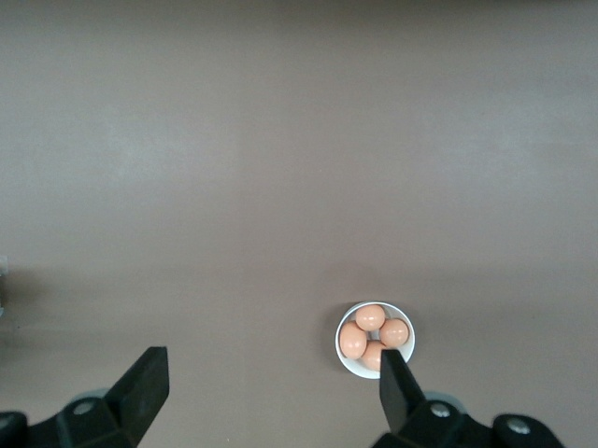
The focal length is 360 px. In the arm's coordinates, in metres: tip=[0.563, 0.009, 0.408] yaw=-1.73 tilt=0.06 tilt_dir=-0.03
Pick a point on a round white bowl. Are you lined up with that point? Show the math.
Round white bowl: at (340, 326)
Where the gripper would land: (294, 248)
Gap right in the image ≈ 0.070 m
Gap up in the image ≈ -0.116 m
Image right, in the arm's axes = (cos(yaw), sin(yaw)) = (cos(-1.73), sin(-1.73)) = (-0.159, -0.987)
Image up, in the arm's axes = (-sin(yaw), cos(yaw)) = (0.987, -0.159)
Move = gap right × image right + gap up × image up = 0.070 × (-0.159, -0.987) + (-0.116) × (0.987, -0.159) = (-0.126, -0.051) m
New position = tip + move = (0.563, 0.009) + (-0.126, -0.051) = (0.437, -0.042) m
Length of the move = √((-0.126)² + (-0.051)²) = 0.136 m
Lined up (within 0.02 m)? 0.136 ≥ 0.02, so no
